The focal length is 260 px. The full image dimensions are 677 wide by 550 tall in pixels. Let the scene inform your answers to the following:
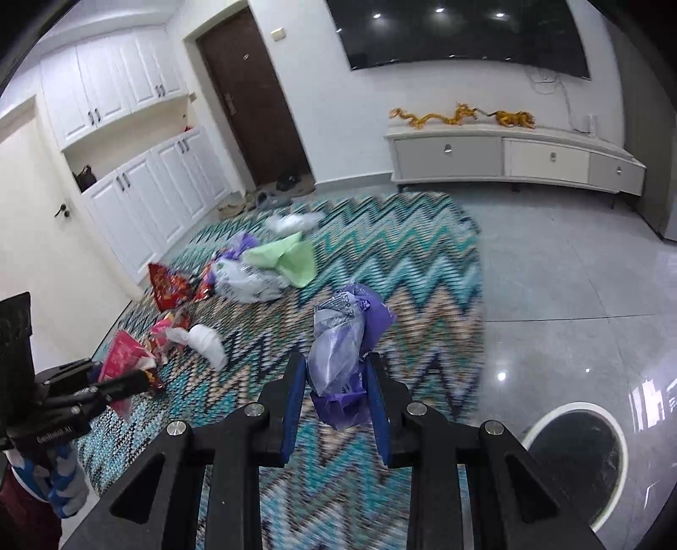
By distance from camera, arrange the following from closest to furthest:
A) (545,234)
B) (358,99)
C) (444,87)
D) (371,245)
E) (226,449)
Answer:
1. (226,449)
2. (371,245)
3. (545,234)
4. (444,87)
5. (358,99)

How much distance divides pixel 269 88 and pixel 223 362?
2.48 metres

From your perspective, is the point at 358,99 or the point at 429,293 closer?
the point at 429,293

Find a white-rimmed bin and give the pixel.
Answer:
[576,453]

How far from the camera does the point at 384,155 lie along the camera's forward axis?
58.80 inches

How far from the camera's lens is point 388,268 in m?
0.28

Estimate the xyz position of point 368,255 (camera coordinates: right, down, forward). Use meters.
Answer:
(0.040, -0.047, 0.306)

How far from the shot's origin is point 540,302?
0.68 meters

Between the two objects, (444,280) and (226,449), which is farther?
(444,280)

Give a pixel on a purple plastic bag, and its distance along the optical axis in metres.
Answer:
(343, 343), 0.111 metres

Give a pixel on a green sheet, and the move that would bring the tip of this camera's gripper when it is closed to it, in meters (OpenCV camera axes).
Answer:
(292, 260), offset (-0.050, -0.076, 0.168)

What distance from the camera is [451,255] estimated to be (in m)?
0.26

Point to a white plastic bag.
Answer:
(248, 281)

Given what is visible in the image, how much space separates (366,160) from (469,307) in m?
1.62

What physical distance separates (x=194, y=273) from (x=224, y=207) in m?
2.15

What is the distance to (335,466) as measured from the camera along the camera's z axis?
0.15 meters

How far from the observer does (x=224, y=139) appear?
80.93 inches

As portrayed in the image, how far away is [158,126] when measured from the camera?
156.8 centimetres

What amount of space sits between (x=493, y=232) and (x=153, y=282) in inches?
48.73

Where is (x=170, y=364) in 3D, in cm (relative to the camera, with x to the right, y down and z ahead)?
(-20.5, 8.7, 27.2)

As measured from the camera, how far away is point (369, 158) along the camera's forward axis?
153.9 cm
